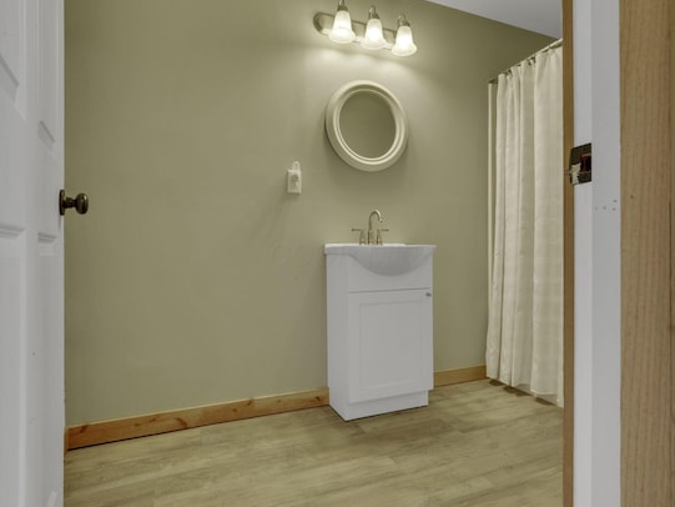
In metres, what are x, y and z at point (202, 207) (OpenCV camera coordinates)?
(-0.67, -0.23, 2.03)

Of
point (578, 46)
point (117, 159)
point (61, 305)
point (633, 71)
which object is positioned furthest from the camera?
point (117, 159)

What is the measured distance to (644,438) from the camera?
0.39 meters

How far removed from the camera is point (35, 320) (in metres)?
0.75

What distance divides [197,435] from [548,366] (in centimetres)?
189

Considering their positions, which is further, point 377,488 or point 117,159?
point 117,159

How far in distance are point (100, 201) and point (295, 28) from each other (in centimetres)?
135

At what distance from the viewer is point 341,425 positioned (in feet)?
6.48

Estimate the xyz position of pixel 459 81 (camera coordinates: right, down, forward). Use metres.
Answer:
(0.81, -1.13, 2.60)

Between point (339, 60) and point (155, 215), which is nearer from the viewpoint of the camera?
point (155, 215)

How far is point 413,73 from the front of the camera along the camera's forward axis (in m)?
2.47

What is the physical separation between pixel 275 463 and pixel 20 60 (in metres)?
1.53

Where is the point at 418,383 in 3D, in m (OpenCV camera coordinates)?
(0.44, 0.70, 2.12)

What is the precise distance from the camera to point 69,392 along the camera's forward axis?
181 centimetres

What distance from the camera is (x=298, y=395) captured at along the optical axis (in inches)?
85.7

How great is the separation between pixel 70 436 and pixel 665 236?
7.19 ft

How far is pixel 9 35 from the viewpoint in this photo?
1.94 feet

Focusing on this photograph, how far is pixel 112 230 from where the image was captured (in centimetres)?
188

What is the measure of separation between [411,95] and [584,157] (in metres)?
2.01

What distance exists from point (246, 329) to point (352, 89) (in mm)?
1458

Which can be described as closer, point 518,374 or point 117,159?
point 117,159

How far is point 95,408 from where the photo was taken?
1.84 meters

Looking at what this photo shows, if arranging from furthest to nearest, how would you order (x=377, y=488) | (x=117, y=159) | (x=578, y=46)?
(x=117, y=159) → (x=377, y=488) → (x=578, y=46)
